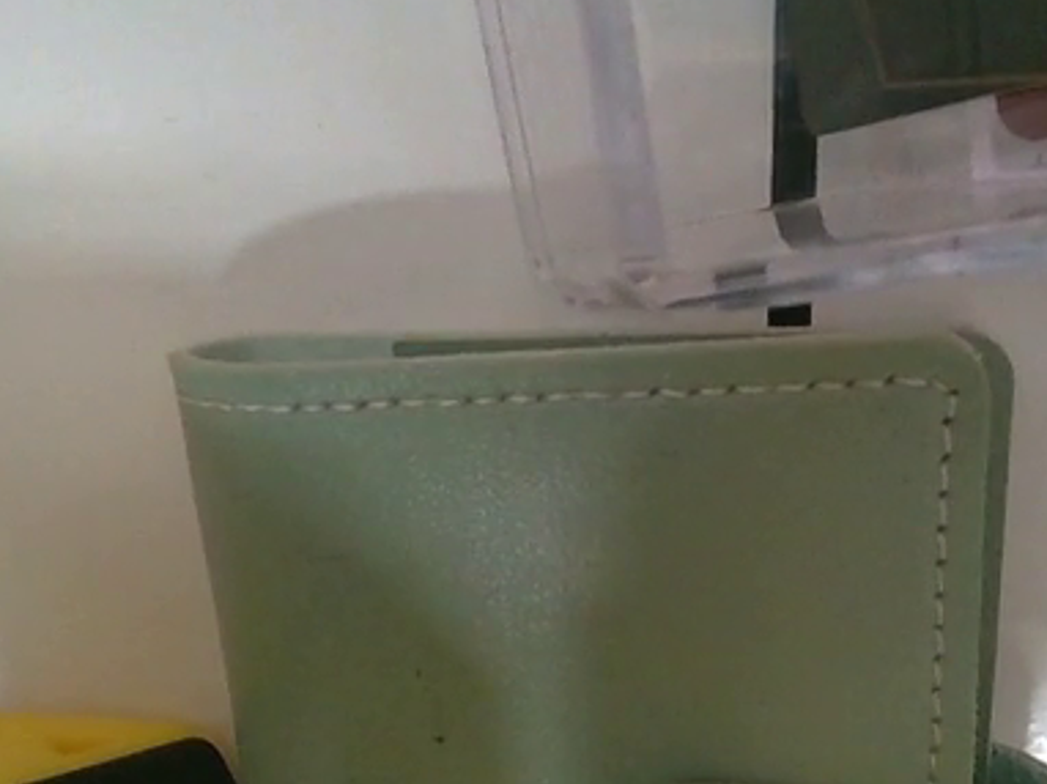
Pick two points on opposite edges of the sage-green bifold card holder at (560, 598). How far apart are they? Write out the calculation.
Actual size ≈ 7.3 cm
Edges: (227, 665), (992, 661)
Size in the image = √((992 - 227)² + (665 - 661)²) = 765 px
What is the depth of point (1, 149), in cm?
11.0
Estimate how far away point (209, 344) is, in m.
0.112
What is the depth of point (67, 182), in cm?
10.9
